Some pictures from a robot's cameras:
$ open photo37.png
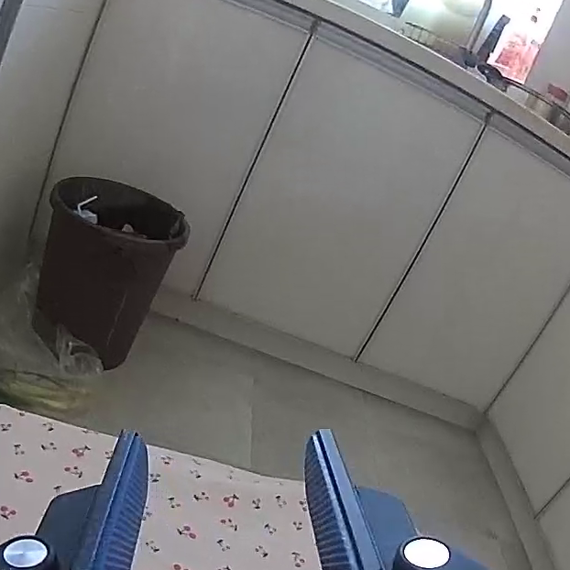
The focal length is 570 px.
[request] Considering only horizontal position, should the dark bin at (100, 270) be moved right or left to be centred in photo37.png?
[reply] right
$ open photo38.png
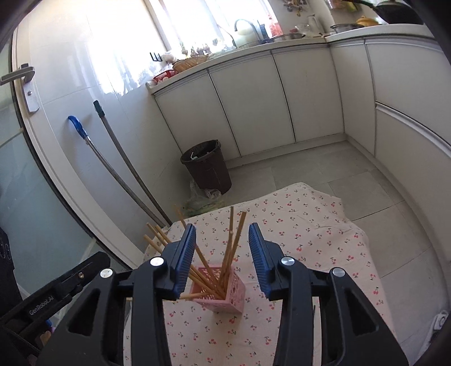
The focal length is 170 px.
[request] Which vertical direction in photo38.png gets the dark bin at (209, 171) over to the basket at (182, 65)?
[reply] up
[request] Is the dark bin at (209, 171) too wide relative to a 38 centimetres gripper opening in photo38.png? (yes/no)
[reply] no
